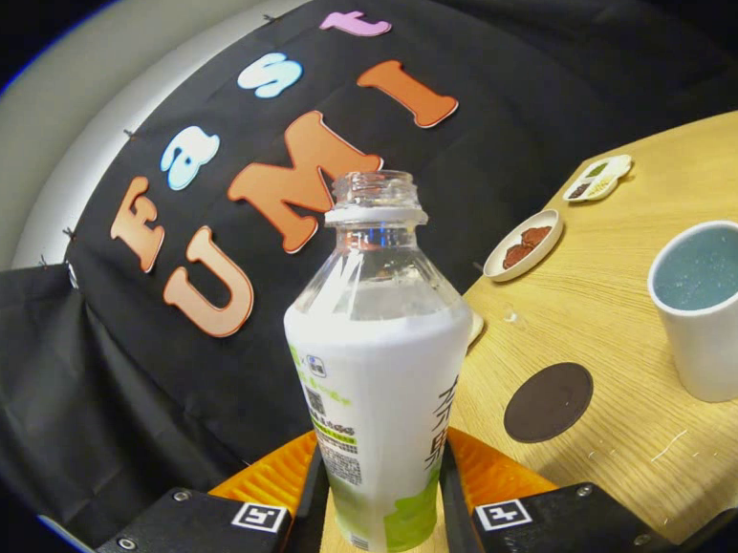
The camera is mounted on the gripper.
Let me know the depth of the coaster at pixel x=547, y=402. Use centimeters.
24.5 centimeters.
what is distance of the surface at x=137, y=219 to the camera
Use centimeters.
83.4 centimeters.
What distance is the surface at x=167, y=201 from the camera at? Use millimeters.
818 millimeters.
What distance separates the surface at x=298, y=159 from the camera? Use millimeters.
749 millimeters.
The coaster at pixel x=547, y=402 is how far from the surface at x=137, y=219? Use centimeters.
118.7 centimeters.
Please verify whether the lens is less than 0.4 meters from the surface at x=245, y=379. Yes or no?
No.
